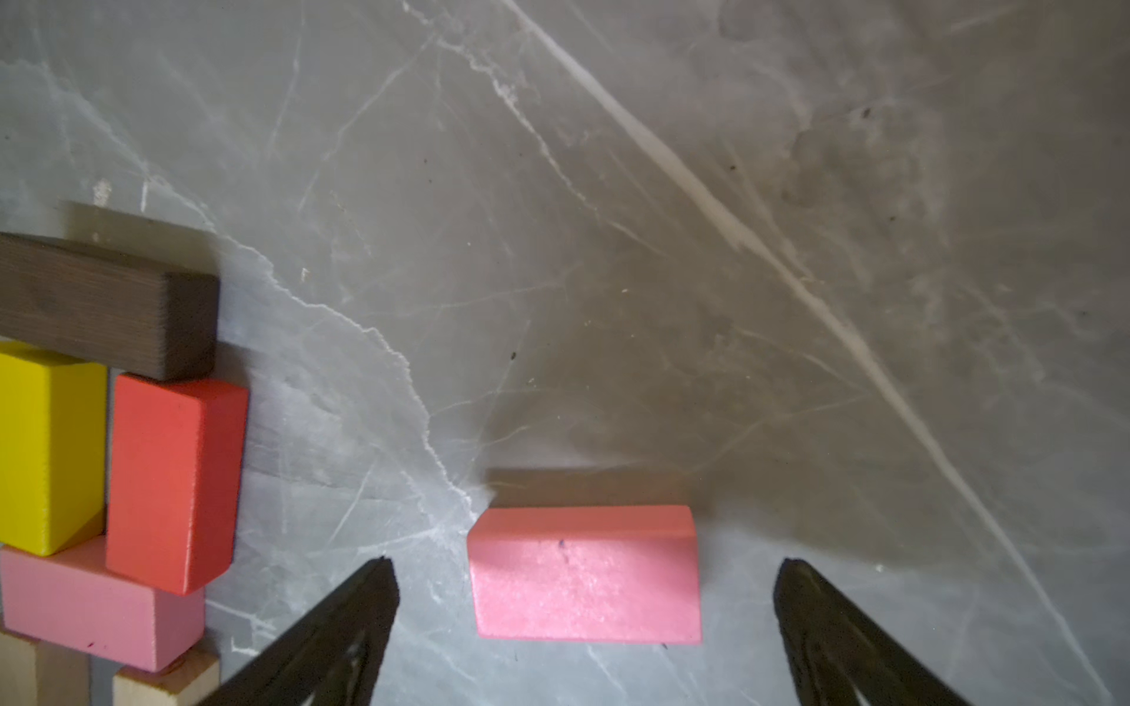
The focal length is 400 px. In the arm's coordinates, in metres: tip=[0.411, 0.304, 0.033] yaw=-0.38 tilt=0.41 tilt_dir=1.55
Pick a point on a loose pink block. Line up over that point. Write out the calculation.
Loose pink block: pixel (584, 578)
Where the gripper would land: (583, 562)
Error right in the image ≈ 0.000 m
Error up in the image ≈ -0.004 m
Image right, in the arm's axes = (cos(yaw), sin(yaw)) = (cos(-0.38), sin(-0.38)) = (0.929, -0.371)
Image up, in the arm's axes = (-sin(yaw), cos(yaw)) = (0.371, 0.929)
Move = error right · image right + error up · image up = 0.000 · (0.929, -0.371) + (-0.004) · (0.371, 0.929) = (-0.001, -0.004) m
New position = tip + move = (0.411, 0.304) + (-0.001, -0.004) = (0.410, 0.300) m
Distance to move = √((-0.001)² + (-0.004)²) = 0.004 m
Lined up before moving (within 0.02 m)? 0.004 < 0.02, so yes
